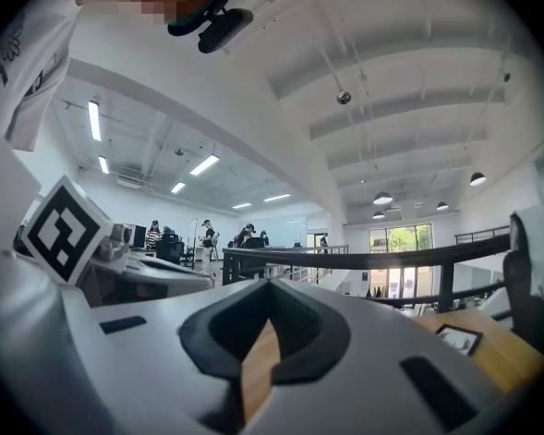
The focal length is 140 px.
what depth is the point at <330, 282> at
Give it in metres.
Depth: 3.485 m.
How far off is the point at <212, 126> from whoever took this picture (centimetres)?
The point at <212, 126> sits about 118.3 cm away.
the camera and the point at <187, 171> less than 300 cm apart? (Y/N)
N
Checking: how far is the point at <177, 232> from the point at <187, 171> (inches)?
Close to 100.5 in.
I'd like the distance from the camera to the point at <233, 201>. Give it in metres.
Close to 6.236 m.
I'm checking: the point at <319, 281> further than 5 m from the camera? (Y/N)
N
